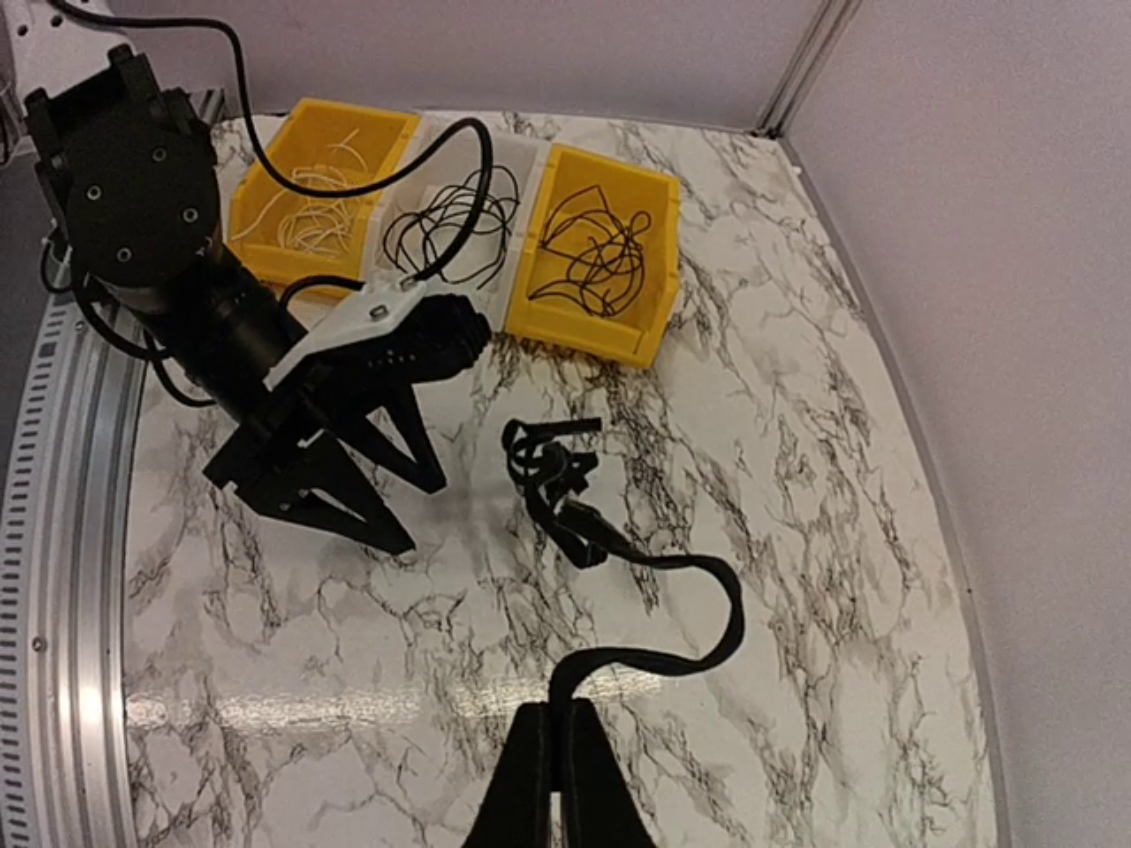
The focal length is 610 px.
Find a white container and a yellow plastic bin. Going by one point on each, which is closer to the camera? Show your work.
White container: at (523, 154), depth ≈ 50.8 cm
Yellow plastic bin: at (548, 313), depth ≈ 46.2 cm
Compare the depths: 46.2 < 50.8
Closer to the camera: yellow plastic bin
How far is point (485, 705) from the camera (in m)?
0.372
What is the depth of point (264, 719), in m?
0.337
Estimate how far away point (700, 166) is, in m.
0.654
